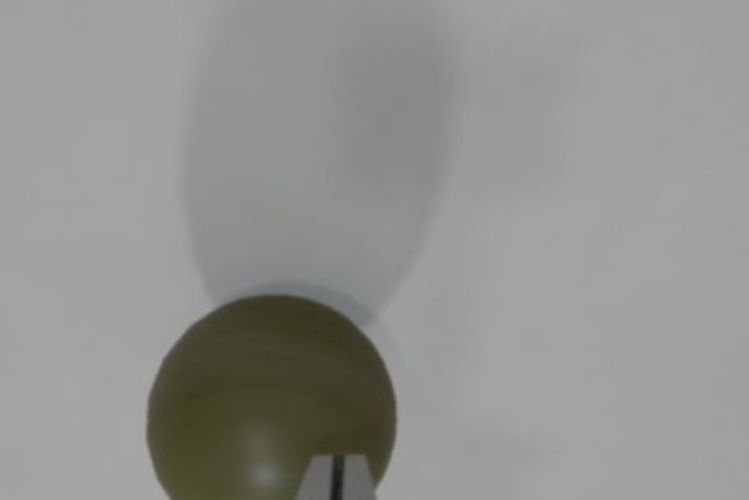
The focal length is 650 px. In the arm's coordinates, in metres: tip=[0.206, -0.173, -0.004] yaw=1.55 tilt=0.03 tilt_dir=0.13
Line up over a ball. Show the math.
Ball: at (264, 411)
Spot straight below the gripper: (341, 420)
Error right in the image ≈ -0.016 m
Error up in the image ≈ 0.007 m
Image right, in the arm's axes = (cos(yaw), sin(yaw)) = (cos(1.55), sin(1.55)) = (0.021, 1.000)
Image up, in the arm's axes = (-sin(yaw), cos(yaw)) = (-1.000, 0.021)
Move = error right × image right + error up × image up = -0.016 × (0.021, 1.000) + 0.007 × (-1.000, 0.021) = (-0.007, -0.016) m
Target = tip + move = (0.206, -0.173) + (-0.007, -0.016) = (0.199, -0.189) m
Length of the move = √((-0.007)² + (-0.016)²) = 0.017 m
Lined up before moving (within 0.02 m)? 0.017 < 0.02, so yes
